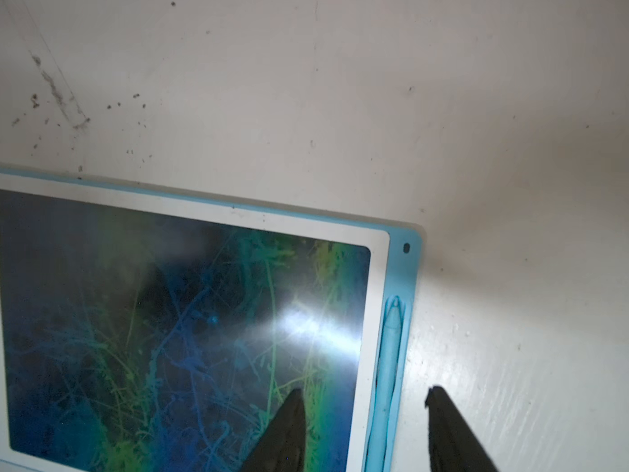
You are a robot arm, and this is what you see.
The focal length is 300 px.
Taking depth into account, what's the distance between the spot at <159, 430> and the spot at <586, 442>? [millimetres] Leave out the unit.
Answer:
244
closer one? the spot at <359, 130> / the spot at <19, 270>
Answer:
spot at <359, 130>
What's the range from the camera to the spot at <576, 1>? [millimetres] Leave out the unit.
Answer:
121
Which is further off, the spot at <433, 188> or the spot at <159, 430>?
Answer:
spot at <159, 430>
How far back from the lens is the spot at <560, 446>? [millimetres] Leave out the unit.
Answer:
141
